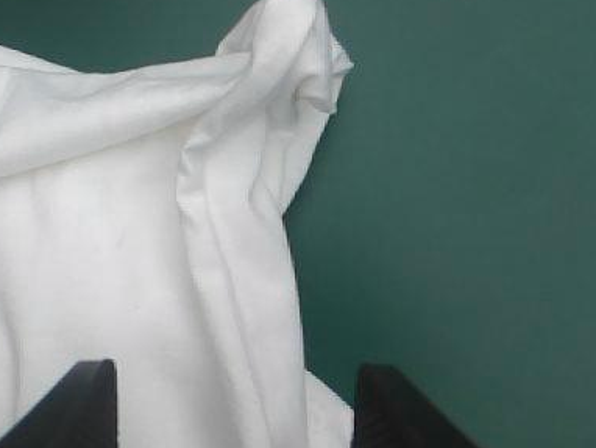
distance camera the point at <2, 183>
22.9 cm
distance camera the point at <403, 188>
25.3 cm
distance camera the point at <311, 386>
23.4 cm
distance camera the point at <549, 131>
25.3 cm
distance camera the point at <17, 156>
22.2 cm
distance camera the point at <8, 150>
22.2 cm
